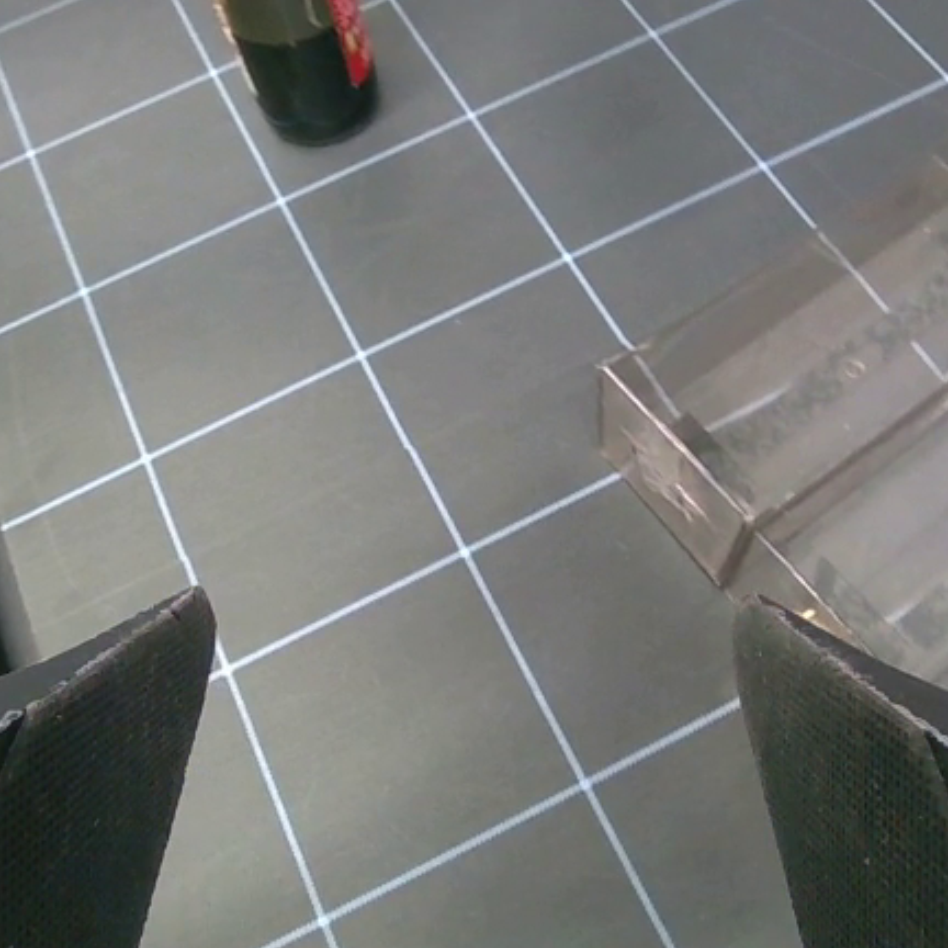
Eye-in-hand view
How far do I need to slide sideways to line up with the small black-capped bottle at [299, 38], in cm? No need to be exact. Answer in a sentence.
Measured left/right from the fingertips, the small black-capped bottle at [299, 38] sits 8 cm to the left.
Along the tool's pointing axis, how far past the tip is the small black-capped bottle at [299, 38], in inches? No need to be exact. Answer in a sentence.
Along the tool axis, the small black-capped bottle at [299, 38] sits beyond the tool tip by 13 in.
